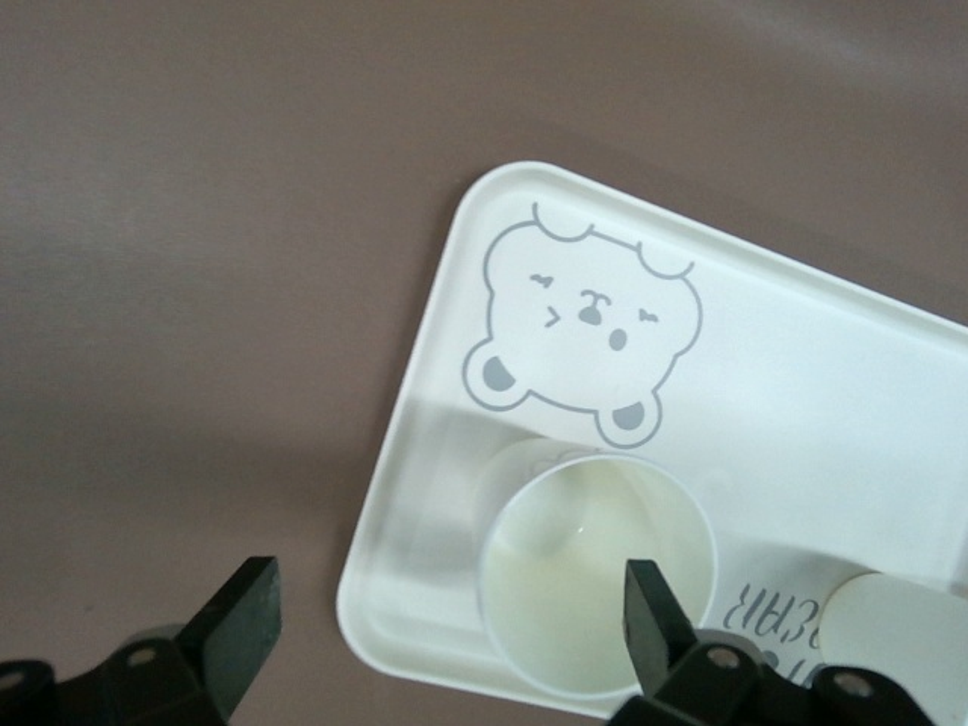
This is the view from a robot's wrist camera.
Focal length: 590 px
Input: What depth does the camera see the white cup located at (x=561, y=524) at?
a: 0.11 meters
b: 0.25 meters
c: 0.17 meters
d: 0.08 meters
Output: b
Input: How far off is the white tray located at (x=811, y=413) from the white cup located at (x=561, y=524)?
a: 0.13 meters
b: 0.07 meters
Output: a
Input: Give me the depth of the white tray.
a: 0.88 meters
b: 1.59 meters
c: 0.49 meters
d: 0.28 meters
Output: d
